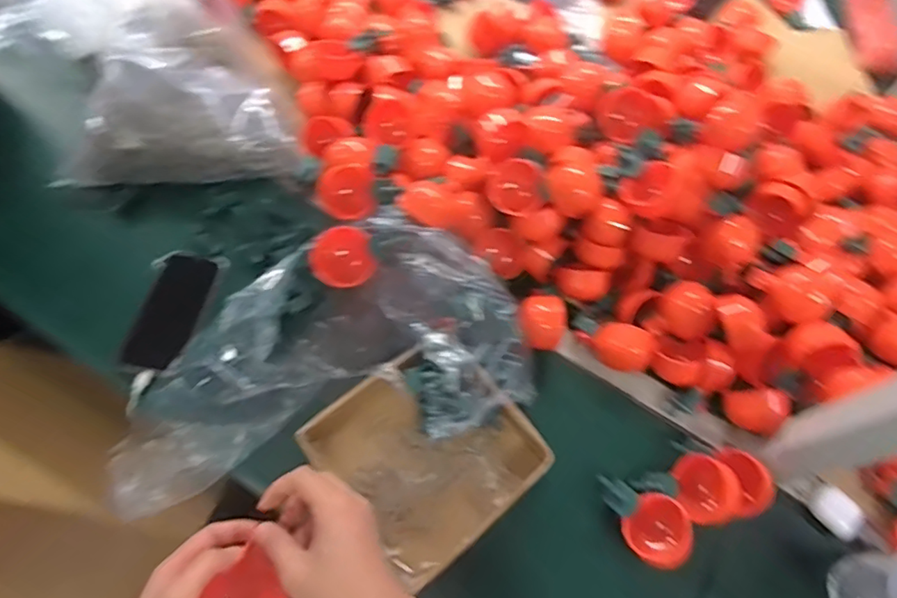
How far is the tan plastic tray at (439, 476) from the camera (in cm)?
57.8
